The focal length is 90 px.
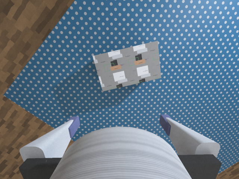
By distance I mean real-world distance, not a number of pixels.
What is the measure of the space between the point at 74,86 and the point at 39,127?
3.845 ft

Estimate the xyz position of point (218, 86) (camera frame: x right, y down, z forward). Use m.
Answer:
(0.401, -0.014, 0.383)

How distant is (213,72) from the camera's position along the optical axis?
0.366 metres

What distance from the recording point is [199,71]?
36.2 cm

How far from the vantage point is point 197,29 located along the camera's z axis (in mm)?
319

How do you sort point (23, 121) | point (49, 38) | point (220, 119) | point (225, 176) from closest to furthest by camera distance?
1. point (49, 38)
2. point (220, 119)
3. point (23, 121)
4. point (225, 176)

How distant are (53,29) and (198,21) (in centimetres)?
46.8

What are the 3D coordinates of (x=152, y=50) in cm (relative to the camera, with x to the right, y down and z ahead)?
(8.8, -10.4, 25.3)

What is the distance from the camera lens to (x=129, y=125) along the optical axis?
16.26 inches

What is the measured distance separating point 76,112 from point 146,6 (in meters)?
0.440

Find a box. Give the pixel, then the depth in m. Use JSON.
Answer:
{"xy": [128, 66], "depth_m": 0.261}

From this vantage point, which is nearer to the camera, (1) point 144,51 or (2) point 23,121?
(1) point 144,51

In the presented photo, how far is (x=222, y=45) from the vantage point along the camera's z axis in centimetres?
33.9

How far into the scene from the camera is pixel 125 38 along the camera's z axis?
0.315 m

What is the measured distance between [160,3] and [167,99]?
327mm

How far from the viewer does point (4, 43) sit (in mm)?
848

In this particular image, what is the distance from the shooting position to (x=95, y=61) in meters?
0.253

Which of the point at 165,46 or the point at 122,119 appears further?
the point at 122,119
